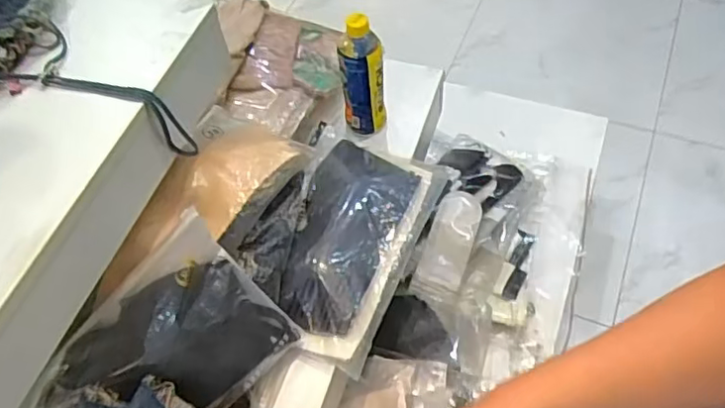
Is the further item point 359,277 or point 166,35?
point 359,277

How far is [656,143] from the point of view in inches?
64.04

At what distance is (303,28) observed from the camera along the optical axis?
3.327 feet

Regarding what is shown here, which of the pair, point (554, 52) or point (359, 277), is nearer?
point (359, 277)

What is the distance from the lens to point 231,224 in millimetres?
754

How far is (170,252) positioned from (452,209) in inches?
22.12

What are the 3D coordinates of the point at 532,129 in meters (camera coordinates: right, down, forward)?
(0.354, -0.156, 1.285)

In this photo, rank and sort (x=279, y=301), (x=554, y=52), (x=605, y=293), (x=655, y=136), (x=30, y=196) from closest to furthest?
(x=30, y=196), (x=279, y=301), (x=605, y=293), (x=655, y=136), (x=554, y=52)

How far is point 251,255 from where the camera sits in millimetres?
777

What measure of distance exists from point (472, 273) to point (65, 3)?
736 mm

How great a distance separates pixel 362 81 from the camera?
0.871m

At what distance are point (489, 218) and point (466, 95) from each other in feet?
1.097

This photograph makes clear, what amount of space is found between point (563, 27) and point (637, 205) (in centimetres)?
66.3

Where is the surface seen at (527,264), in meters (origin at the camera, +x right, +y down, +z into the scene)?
(0.300, 0.111, 1.122)

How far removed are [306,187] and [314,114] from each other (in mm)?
146

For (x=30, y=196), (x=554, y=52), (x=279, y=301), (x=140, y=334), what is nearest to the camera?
(x=30, y=196)

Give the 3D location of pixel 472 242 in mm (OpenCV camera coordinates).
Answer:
(197, 68, 1099)

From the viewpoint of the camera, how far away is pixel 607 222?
4.909 feet

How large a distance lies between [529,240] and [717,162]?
30.64 inches

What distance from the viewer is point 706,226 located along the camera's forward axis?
59.12 inches

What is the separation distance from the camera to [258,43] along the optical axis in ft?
3.148

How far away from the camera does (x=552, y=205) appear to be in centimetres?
120.1

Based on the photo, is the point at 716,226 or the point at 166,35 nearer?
the point at 166,35
